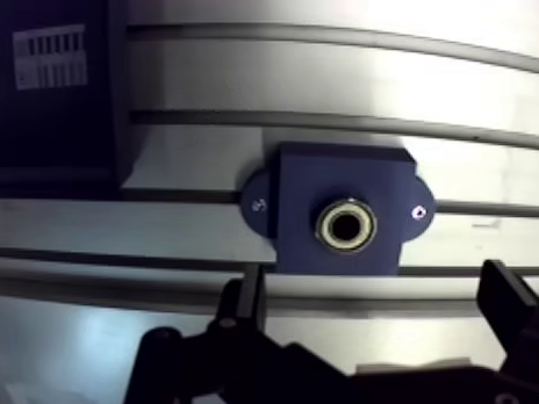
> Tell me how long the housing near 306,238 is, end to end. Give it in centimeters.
around 11.8cm
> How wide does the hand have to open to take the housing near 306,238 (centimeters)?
around 7.7cm
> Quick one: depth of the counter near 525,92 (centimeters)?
around 24.1cm
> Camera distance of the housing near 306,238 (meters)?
around 0.255m
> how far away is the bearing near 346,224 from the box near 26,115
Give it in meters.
around 0.205m
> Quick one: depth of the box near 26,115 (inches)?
around 9.1in
